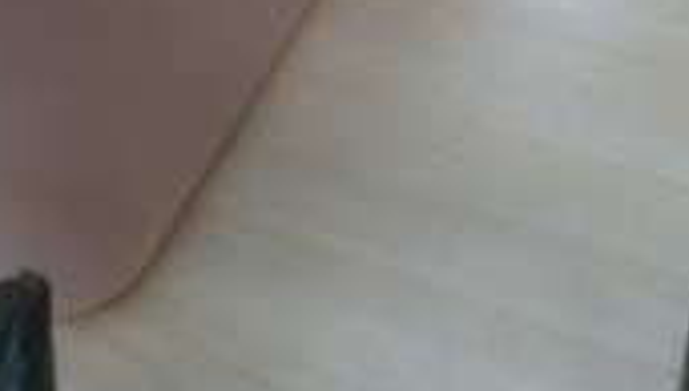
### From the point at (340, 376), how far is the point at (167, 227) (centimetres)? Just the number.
4

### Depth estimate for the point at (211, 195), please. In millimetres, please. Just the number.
161

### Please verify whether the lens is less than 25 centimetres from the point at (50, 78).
Yes

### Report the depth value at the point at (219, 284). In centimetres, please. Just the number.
15

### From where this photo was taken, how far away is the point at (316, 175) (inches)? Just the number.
6

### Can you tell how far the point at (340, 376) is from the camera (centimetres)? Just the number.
14

